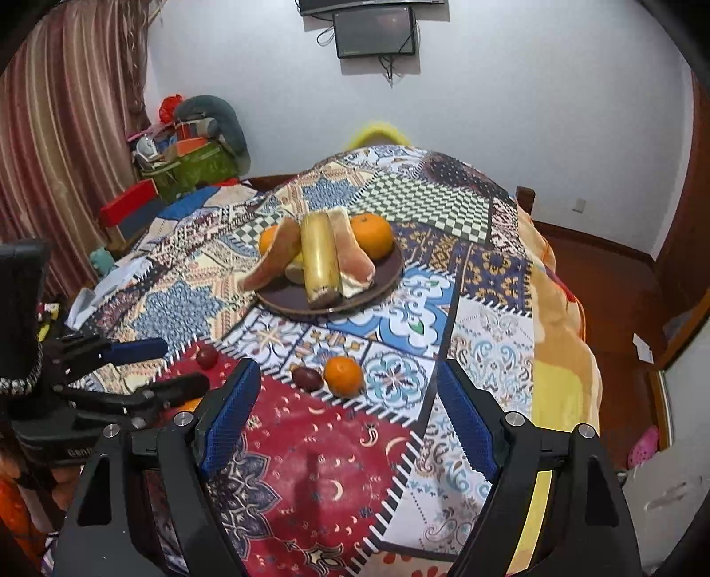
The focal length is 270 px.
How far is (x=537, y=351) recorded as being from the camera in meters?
0.238

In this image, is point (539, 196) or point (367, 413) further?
point (539, 196)

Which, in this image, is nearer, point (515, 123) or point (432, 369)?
point (432, 369)

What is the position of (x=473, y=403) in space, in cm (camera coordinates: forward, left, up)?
(7.8, -4.1, -3.5)

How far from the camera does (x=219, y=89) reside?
1270 millimetres

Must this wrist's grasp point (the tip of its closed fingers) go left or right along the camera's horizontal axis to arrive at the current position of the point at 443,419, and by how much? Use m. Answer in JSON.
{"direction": "right", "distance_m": 0.077}

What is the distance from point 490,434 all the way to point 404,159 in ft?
2.198

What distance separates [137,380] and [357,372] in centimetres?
23.6

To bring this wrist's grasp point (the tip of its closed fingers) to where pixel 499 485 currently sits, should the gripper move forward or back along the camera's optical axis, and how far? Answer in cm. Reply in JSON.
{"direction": "back", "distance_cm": 8.3}

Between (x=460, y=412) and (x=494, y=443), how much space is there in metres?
0.022

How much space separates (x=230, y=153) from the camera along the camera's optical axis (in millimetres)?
1547

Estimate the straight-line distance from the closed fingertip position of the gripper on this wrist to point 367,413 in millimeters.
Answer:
93

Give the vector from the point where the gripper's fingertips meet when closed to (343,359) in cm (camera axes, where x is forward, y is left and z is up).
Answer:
(8.5, 0.4, -1.5)

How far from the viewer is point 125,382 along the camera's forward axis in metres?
0.218

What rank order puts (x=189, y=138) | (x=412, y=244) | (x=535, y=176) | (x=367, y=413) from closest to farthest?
(x=367, y=413)
(x=412, y=244)
(x=535, y=176)
(x=189, y=138)

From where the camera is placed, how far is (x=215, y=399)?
0.080 metres

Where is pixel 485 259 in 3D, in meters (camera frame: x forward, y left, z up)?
(0.334, -0.186, 0.047)

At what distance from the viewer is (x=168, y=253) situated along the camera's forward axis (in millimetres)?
448

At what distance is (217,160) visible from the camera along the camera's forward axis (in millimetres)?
1464

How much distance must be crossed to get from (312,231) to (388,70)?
4.316 feet

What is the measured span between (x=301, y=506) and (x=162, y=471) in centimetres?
13.7

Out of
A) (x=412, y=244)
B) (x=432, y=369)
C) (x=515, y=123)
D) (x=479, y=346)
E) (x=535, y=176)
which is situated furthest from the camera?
(x=535, y=176)

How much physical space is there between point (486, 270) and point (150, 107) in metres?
2.425

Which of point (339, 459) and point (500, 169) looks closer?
point (339, 459)

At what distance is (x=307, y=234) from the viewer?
297 mm

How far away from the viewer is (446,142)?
1.234m

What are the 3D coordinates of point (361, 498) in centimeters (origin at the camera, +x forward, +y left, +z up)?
(14.7, -1.0, -13.7)
